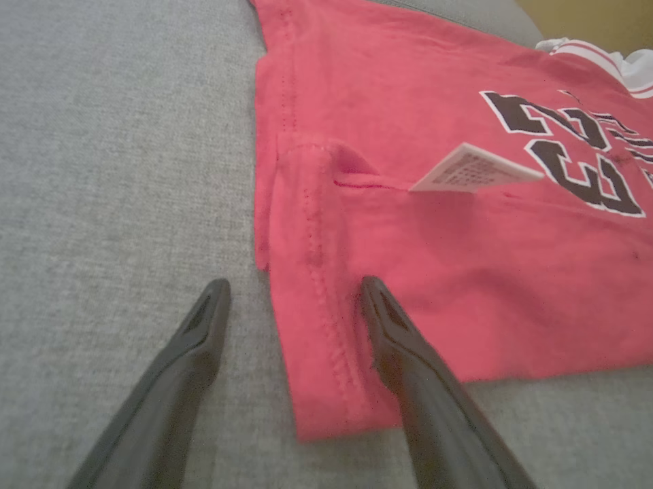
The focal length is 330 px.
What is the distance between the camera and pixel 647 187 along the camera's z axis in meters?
0.215

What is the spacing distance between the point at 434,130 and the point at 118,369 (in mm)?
166

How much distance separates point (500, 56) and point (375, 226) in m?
0.239

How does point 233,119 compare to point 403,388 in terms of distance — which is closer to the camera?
point 403,388

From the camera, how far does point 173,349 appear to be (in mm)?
72

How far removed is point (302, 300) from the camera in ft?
0.302

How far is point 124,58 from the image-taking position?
0.140m

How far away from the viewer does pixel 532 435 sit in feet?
0.358

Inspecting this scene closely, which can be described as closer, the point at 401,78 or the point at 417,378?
the point at 417,378

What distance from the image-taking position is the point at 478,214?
5.06 inches

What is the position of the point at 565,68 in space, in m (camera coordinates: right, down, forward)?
(0.198, -0.147, 0.293)

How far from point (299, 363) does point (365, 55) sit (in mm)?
181

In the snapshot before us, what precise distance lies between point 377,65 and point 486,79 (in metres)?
0.090

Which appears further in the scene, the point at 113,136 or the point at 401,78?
the point at 401,78

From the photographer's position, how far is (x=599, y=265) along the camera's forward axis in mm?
131

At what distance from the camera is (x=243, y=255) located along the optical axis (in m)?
0.106

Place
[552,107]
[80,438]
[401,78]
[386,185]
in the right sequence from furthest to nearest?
1. [552,107]
2. [401,78]
3. [386,185]
4. [80,438]

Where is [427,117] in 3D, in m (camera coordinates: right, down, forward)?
(0.051, -0.065, 0.177)

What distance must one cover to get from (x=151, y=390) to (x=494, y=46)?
0.327 metres

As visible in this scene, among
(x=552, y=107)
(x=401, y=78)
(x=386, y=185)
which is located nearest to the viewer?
(x=386, y=185)

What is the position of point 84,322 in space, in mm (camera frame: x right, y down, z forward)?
(-64, 21, 80)

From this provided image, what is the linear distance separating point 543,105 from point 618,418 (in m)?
0.186

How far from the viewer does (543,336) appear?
117 mm
